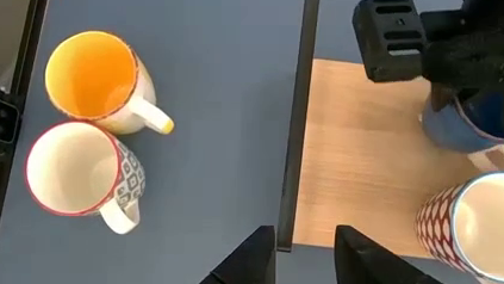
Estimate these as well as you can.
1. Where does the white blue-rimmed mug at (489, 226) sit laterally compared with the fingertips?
15.3 cm to the right
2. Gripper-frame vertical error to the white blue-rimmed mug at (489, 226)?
8.1 cm down
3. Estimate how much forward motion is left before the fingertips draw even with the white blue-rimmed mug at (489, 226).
17.1 cm
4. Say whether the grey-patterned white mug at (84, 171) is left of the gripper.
yep
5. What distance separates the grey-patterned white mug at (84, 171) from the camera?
39.0 cm
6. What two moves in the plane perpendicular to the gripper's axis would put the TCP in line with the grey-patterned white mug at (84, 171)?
20.7 cm to the left / 7.2 cm down
